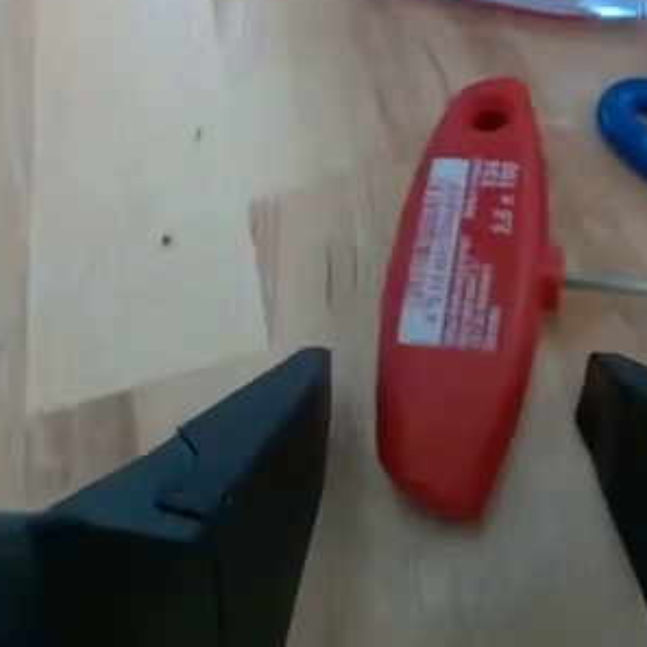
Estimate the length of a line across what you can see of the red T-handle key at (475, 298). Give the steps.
Physical size ≈ 2.4 cm
Endpoints: (389, 275), (547, 318)
Size in the image = √((547 − 389)² + (318 − 275)²) = 164 px
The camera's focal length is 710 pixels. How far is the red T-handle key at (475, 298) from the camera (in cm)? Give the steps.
Depth = focal length × physical size ÷ size in the image = 710 × 2.4 ÷ 164 = 10.4 cm
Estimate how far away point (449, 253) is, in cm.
10.3
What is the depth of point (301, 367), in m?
0.096
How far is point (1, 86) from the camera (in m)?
0.151
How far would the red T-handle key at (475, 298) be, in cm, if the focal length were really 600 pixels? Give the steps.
Depth = focal length × physical size ÷ size in the image = 600 × 2.4 ÷ 164 = 8.8 cm
